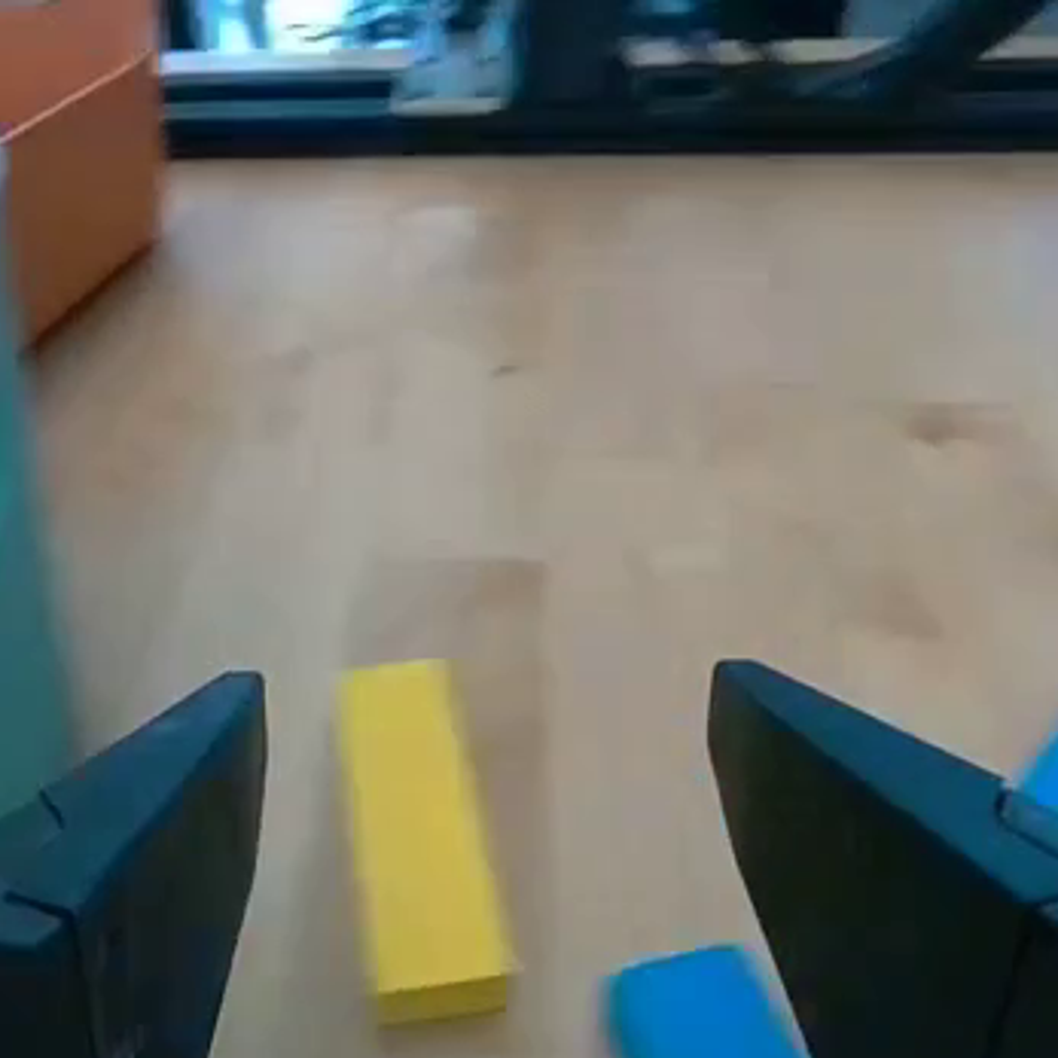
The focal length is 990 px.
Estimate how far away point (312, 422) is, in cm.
30.8
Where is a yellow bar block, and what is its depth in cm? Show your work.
Location: (416, 830)
Opposite edges: (396, 662), (446, 1018)
Size in pixels = √((446 - 396)² + (1018 - 662)²) = 359 px
Real size ≈ 7.2 cm
Depth = focal length × real size / size in pixels = 990 × 7.2 / 359 = 19.9 cm
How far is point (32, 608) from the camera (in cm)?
17.1
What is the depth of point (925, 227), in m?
0.388
